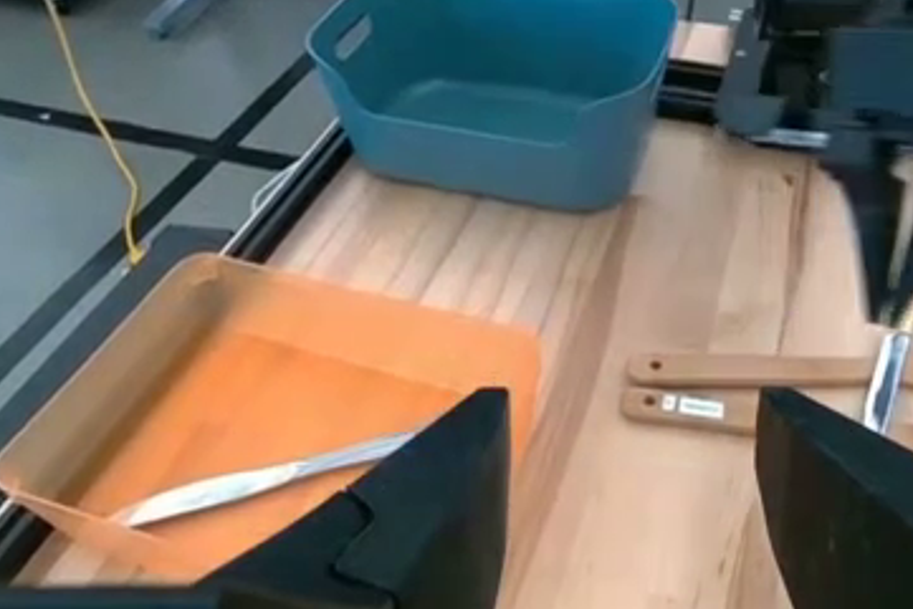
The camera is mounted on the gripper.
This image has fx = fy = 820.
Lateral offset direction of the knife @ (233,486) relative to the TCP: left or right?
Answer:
left
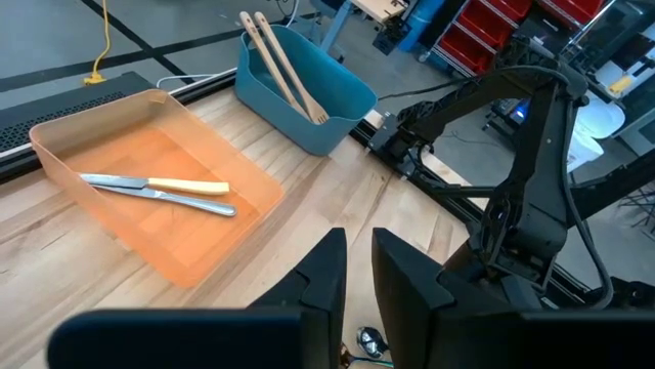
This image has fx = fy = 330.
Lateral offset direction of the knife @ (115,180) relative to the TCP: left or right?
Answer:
left
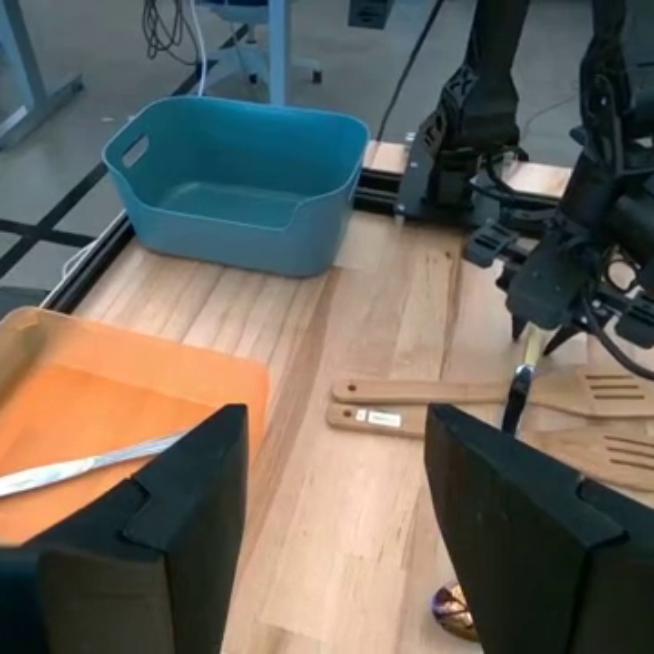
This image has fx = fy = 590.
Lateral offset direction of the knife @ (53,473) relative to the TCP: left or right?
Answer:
left
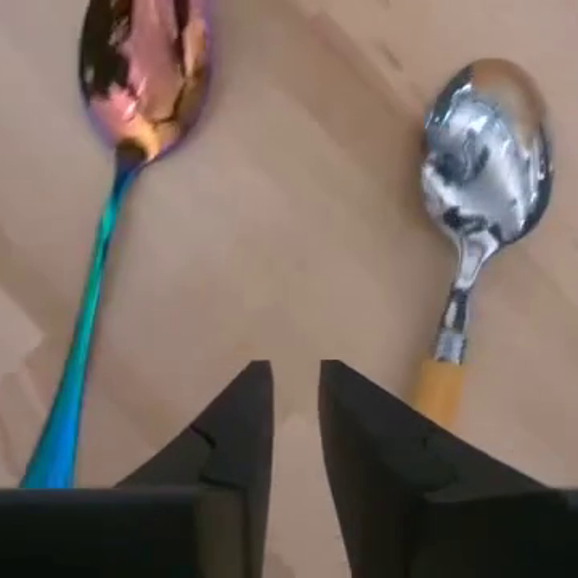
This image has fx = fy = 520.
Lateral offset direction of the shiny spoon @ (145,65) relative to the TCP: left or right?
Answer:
left
